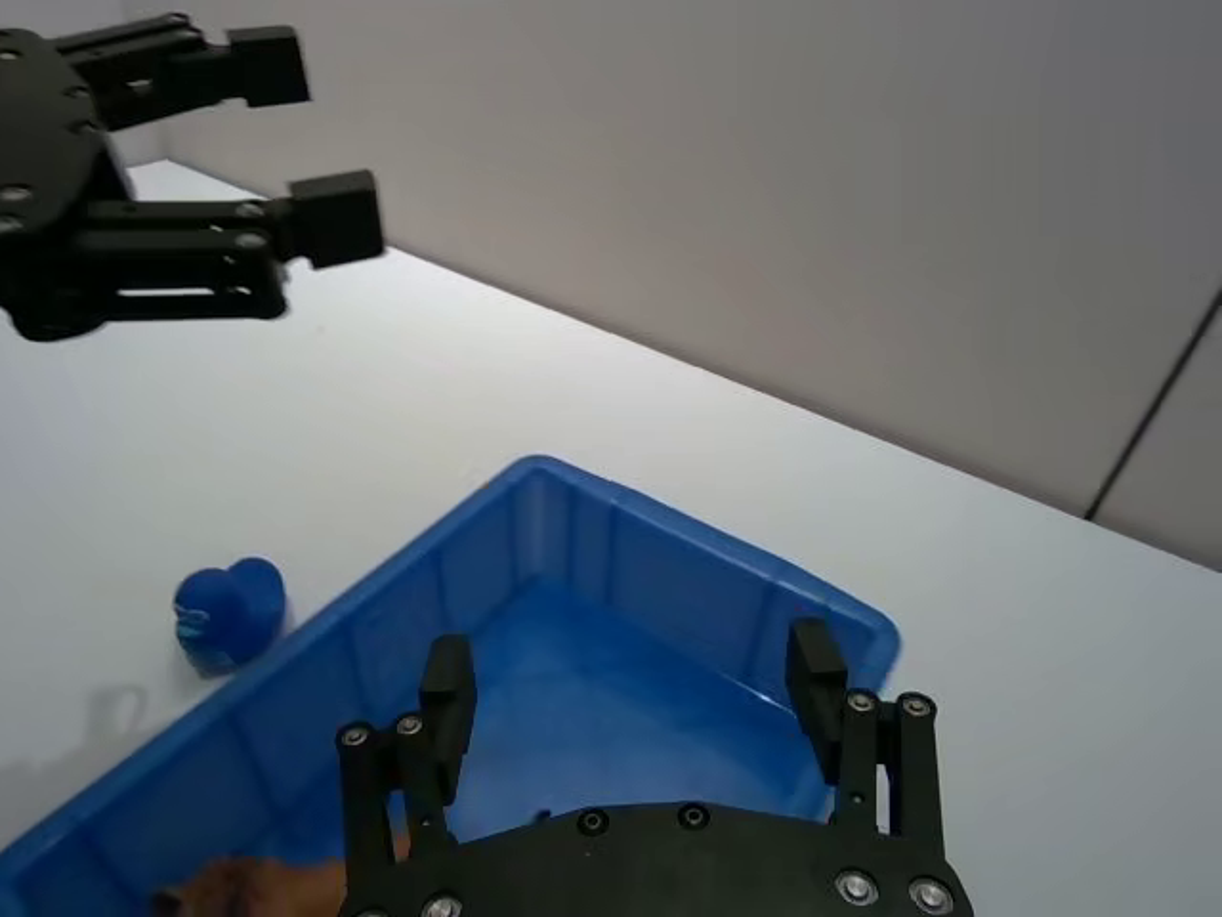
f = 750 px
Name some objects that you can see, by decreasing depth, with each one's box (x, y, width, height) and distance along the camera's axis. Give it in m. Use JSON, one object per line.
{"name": "blue plastic bin", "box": [0, 458, 899, 459], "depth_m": 0.347}
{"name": "blue rubber duck", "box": [174, 558, 112, 118], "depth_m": 0.319}

